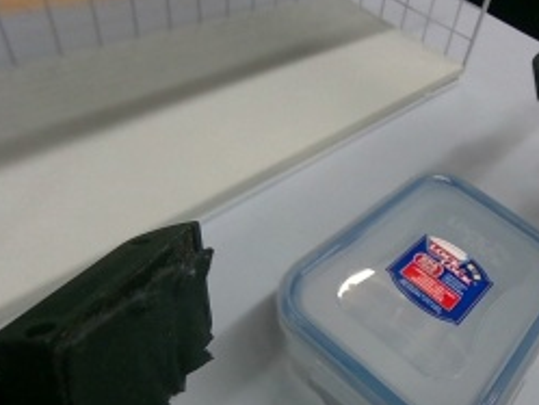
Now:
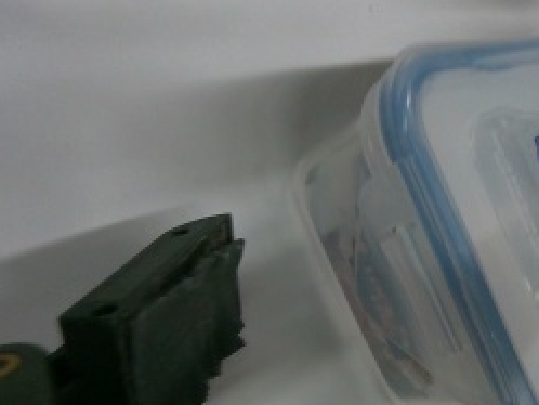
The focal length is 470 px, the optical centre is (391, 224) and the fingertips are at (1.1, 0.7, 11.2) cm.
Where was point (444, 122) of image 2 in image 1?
[319, 299]
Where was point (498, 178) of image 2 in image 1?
[363, 307]
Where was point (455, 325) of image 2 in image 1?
[355, 394]
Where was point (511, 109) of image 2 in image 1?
[365, 262]
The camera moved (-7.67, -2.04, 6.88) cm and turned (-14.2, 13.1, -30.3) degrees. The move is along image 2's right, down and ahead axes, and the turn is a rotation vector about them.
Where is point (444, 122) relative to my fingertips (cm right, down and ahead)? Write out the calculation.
Same point in image 1: (319, 299)
Lens distortion: small
Corrected for the turn = (319, 299) rotated by (14.2, -13.1, 30.3) degrees = (208, 108)
Disparity in x = 208 - 444 = -236 px
Pixels from centre = 208 - 391 = -183 px
Depth = (focal length × move right - pixels from centre × move ahead) / disparity = (470 × (-7.67) - (-183) × 6.88) / (-236) = (-3604.9 - (-1259.04)) / (-236) = -2345.86 / (-236) = 9.9 cm
Right of the camera = (x - centre x) × depth / focal length = (444 - 391) × 9.9 / 470 = 1.1 cm
Down from the camera = (y - centre y) × depth / focal length = (122 - 224) × 9.9 / 470 = -2.1 cm
Offset = (right, down, depth) - fingertips = (1.1, -2.1, 9.9) - (1.1, 0.7, 11.2) = (0.0, -2.8, -1.3) cm
Between the fingers? no
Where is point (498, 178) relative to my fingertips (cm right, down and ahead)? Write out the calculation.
Same point in image 1: (363, 307)
Lens distortion: small
Corrected for the turn = (363, 307) rotated by (14.2, -13.1, 30.3) degrees = (248, 140)
Disparity in x = 248 - 498 = -250 px
Pixels from centre = 248 - 391 = -143 px
Depth = (focal length × move right - pixels from centre × move ahead) / disparity = (470 × (-7.67) - (-143) × 6.88) / (-250) = (-3604.9 - (-983.84)) / (-250) = -2621.06 / (-250) = 10.5 cm
Right of the camera = (x - centre x) × depth / focal length = (498 - 391) × 10.5 / 470 = 2.4 cm
Down from the camera = (y - centre y) × depth / focal length = (178 - 224) × 10.5 / 470 = -1.0 cm
Offset = (right, down, depth) - fingertips = (2.4, -1.0, 10.5) - (1.1, 0.7, 11.2) = (1.3, -1.7, -0.7) cm
Between the fingers? no
